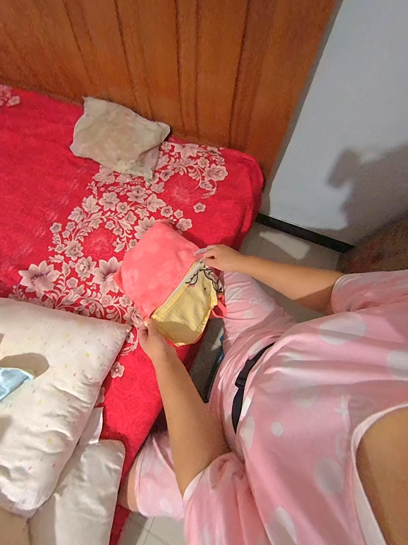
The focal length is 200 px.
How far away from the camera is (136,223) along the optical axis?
0.71 meters

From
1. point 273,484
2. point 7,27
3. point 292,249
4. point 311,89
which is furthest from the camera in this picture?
point 292,249

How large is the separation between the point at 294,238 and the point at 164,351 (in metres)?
1.05

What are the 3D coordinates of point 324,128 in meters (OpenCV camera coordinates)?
(0.424, -0.505, 0.694)

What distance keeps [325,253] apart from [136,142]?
3.664ft

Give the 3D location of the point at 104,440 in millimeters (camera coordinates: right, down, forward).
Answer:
(-256, 435, 511)

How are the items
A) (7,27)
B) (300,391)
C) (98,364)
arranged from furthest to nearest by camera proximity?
(7,27)
(98,364)
(300,391)

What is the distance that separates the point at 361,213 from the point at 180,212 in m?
0.85

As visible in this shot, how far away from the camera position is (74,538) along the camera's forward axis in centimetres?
40.3

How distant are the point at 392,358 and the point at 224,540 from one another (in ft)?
0.82

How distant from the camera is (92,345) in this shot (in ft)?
1.71

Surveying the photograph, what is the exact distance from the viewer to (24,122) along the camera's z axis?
2.764 feet

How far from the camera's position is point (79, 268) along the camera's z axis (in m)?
0.67

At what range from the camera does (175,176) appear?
0.76 meters

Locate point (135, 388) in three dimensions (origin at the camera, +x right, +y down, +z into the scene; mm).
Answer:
(-195, 330, 562)

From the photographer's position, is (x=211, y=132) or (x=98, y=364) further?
(x=211, y=132)

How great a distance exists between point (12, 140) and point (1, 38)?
32.3 centimetres

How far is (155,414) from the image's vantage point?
54.8 cm

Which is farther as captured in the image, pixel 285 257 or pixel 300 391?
pixel 285 257

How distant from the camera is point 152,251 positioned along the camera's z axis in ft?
1.96

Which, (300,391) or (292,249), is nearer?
(300,391)

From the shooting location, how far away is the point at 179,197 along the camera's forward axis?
73.4cm

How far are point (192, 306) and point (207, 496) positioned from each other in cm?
36.5
